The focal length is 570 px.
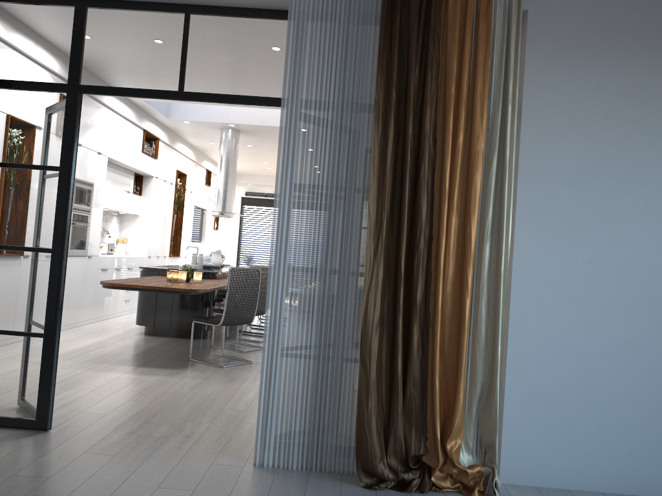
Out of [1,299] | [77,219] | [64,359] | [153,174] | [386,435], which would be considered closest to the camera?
[386,435]

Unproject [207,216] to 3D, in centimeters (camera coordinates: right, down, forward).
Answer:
(-307, -41, 1422)

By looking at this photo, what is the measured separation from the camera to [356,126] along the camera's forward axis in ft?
10.8

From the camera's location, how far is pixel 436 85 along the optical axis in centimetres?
323

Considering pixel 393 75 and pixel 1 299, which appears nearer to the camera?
pixel 393 75

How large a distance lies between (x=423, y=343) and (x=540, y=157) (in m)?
1.25

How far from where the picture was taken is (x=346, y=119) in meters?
3.29

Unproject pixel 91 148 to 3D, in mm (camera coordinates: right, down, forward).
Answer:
(-3227, -1143, 7720)

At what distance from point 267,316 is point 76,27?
218 centimetres

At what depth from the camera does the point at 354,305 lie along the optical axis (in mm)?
3209

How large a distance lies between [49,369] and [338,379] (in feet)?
5.89

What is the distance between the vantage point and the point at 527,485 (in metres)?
3.19

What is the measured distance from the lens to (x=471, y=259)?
3117mm

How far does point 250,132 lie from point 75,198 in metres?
4.18

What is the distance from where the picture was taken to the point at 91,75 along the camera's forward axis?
3.60 metres

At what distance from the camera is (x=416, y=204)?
10.4 ft

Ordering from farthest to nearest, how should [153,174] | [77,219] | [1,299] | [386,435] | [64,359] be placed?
[153,174] → [77,219] → [64,359] → [1,299] → [386,435]

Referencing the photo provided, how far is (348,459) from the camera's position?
318 cm

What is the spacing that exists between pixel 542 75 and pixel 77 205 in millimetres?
6129

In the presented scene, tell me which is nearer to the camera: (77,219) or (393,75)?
(393,75)

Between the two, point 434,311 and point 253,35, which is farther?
point 253,35

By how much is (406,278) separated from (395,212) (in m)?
0.37

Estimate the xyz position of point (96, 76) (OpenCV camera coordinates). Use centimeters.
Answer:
(-147, -98, 360)
